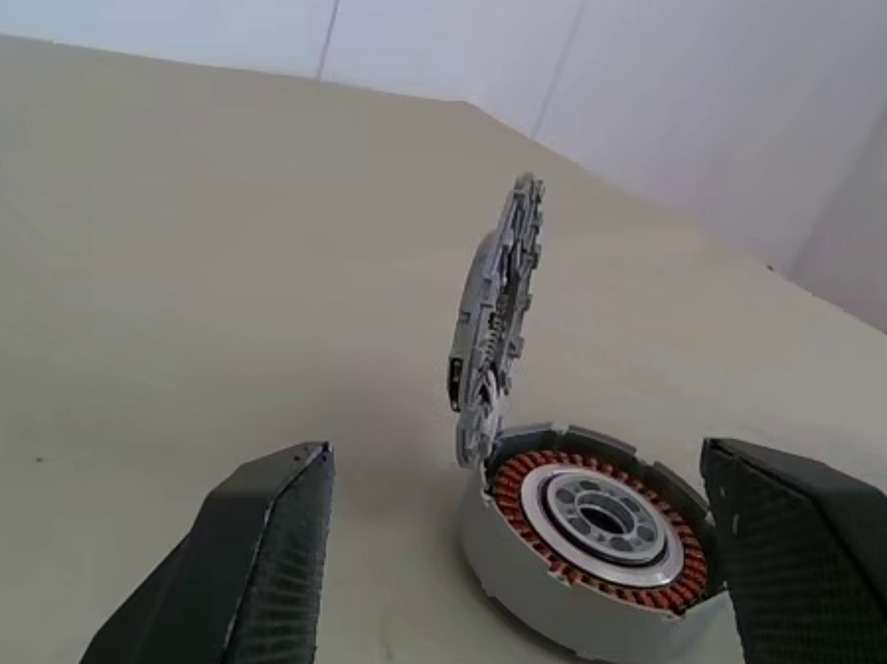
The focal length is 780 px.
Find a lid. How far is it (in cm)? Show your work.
Position in the image: (486, 346)
Edge pixels: (464, 465), (519, 176)
Span in the image = sqrt((519 - 464)**2 + (465 - 176)**2) = 294 px
Actual span ~ 8.2 cm
Distance = focal length * actual span / span in the image = 780 * 8.2 / 294 = 21.8 cm
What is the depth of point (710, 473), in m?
0.104
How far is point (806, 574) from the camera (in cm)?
7.7
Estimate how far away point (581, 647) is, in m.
0.226
